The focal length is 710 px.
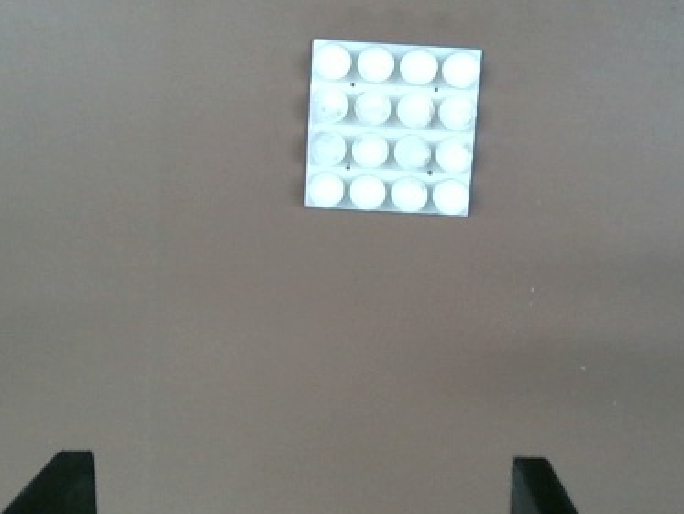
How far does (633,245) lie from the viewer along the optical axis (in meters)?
0.55

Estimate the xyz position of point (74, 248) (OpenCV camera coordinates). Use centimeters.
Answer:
(-21.1, -0.7, 56.4)

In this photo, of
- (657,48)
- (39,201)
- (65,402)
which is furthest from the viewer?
(65,402)

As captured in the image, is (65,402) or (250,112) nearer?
(250,112)

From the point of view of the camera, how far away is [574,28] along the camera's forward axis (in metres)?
0.52

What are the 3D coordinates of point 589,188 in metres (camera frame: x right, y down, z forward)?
(0.193, -0.054, 0.545)

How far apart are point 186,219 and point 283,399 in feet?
0.55

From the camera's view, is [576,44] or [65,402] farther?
[65,402]

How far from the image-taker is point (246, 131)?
0.54m

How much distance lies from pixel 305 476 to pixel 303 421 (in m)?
0.05

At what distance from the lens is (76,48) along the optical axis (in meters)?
0.53

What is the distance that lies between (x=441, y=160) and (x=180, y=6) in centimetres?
22.7

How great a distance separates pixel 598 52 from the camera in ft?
1.71

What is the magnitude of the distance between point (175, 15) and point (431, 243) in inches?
10.29

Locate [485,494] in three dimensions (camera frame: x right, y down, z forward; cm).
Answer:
(12.0, 19.8, 60.4)

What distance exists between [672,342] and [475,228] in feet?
0.61

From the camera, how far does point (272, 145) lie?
544mm

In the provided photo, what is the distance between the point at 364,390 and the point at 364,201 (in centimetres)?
15.6

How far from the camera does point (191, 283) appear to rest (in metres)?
0.57

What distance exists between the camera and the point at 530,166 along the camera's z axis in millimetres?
543

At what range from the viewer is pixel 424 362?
58.0cm

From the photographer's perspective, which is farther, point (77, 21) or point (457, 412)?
point (457, 412)

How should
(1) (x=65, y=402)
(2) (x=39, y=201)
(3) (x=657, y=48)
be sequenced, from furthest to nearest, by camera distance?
1. (1) (x=65, y=402)
2. (2) (x=39, y=201)
3. (3) (x=657, y=48)
